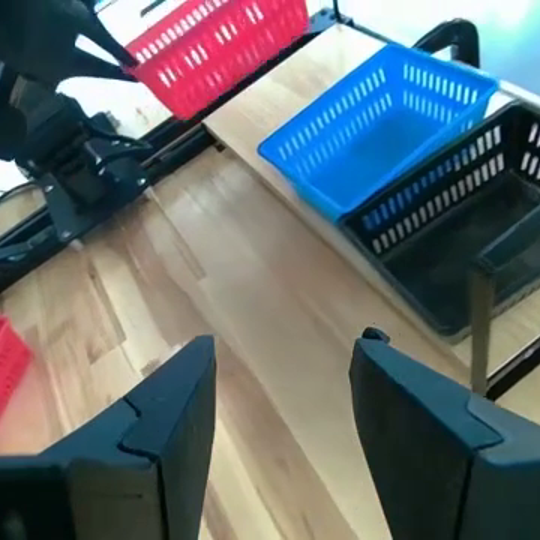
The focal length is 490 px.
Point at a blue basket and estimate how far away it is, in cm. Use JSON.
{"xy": [408, 99], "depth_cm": 42.9}
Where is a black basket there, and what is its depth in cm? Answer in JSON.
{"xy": [426, 224], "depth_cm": 35.9}
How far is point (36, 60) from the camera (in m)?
0.33
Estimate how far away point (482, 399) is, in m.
0.07
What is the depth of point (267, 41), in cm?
40.6
